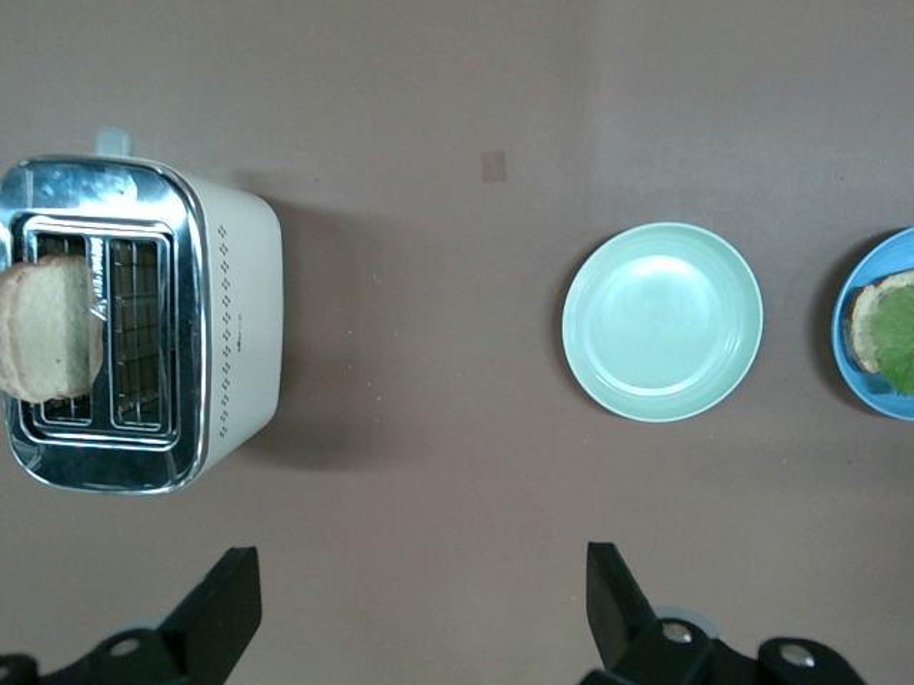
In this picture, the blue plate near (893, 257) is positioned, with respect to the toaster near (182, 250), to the right.
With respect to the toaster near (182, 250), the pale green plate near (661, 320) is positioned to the right in the frame.
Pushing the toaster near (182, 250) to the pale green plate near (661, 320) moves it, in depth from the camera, farther
